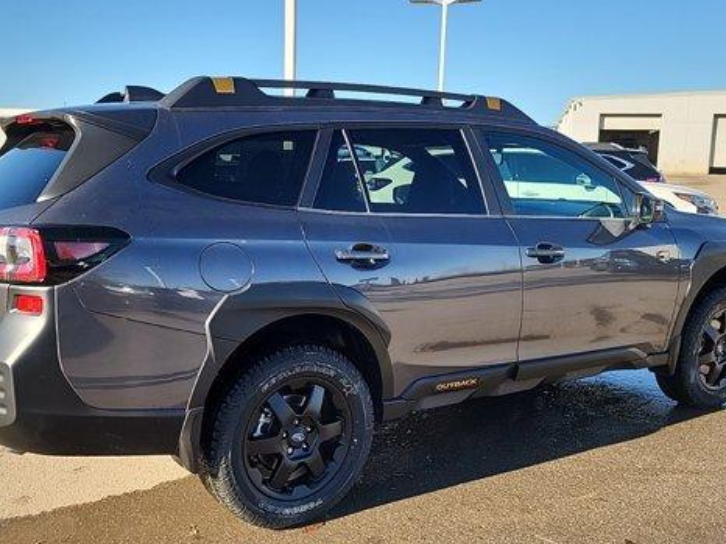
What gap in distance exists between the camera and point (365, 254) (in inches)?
137

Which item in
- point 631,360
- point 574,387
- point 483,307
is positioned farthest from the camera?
point 574,387

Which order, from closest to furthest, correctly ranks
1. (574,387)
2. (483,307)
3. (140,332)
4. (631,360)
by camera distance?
(140,332) → (483,307) → (631,360) → (574,387)

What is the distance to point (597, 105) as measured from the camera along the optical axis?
59435mm

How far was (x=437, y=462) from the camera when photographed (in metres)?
4.32

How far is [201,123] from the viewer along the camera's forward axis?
3365 millimetres

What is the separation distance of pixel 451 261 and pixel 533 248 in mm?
556

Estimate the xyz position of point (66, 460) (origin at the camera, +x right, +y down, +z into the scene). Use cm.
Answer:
(-157, 100, 428)

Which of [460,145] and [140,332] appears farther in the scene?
[460,145]

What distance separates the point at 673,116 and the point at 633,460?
57157 mm

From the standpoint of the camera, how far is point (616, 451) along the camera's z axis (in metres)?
4.58

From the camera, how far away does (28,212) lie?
301 centimetres

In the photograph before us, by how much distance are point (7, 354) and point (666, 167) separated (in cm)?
5981

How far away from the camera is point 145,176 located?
3146 mm

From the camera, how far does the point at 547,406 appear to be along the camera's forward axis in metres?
5.35

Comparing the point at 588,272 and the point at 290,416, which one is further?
the point at 588,272

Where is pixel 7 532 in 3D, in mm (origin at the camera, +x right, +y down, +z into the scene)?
(-1515, 1107, 3426)

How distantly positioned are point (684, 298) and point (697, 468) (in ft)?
3.41

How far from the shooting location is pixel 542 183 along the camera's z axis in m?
4.90

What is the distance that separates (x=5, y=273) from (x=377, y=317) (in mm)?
1490

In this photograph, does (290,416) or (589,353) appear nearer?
(290,416)

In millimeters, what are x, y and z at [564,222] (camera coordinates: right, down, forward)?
(1057, -260, 4313)

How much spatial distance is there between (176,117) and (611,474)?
110 inches
